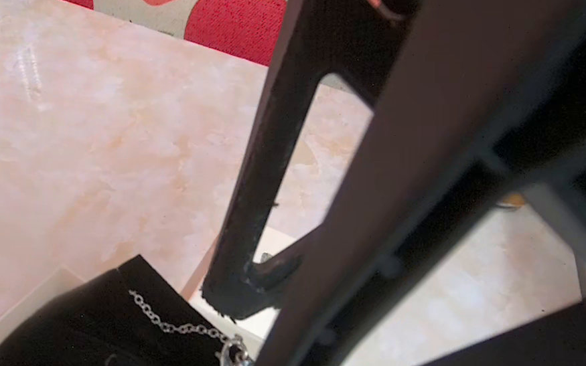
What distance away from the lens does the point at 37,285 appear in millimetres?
255

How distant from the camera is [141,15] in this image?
64.4cm

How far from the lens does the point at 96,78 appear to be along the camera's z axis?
454mm

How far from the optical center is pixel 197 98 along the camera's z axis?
472mm

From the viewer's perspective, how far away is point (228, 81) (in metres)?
0.511

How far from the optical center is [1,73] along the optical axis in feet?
1.382

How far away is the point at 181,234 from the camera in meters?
0.324

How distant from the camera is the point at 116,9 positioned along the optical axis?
2.127ft

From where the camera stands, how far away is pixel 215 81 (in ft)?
1.656
